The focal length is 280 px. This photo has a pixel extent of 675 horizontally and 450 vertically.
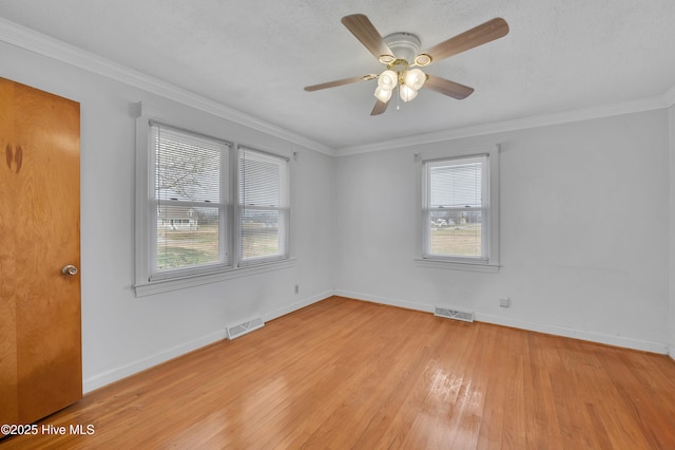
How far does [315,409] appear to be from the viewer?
6.68 ft

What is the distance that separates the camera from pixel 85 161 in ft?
7.23

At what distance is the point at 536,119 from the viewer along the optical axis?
3432 mm

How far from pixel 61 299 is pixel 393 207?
3.91 meters

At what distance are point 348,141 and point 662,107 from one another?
357 centimetres

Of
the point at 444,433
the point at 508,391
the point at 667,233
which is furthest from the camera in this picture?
the point at 667,233

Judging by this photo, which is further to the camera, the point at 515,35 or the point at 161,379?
the point at 161,379

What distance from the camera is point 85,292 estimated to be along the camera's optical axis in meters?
2.19

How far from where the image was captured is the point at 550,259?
3408mm

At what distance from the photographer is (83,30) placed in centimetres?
190

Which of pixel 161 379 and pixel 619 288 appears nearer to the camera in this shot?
pixel 161 379

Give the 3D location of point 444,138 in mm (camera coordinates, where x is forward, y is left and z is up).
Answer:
(4043, -1541, 1237)

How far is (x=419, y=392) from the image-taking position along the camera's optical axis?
7.36 ft

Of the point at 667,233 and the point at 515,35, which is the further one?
the point at 667,233

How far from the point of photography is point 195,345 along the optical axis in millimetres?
2939

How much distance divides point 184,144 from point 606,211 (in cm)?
462

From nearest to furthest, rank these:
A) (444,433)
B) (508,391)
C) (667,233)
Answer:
(444,433)
(508,391)
(667,233)

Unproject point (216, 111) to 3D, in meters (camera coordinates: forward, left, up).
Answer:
(3.11, 1.34, 1.26)

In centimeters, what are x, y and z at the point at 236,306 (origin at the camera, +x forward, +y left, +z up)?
(338, 121, -99)

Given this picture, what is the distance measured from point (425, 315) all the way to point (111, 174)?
400cm

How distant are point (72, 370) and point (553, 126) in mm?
5218

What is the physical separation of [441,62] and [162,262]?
3049 mm

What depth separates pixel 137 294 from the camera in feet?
8.17
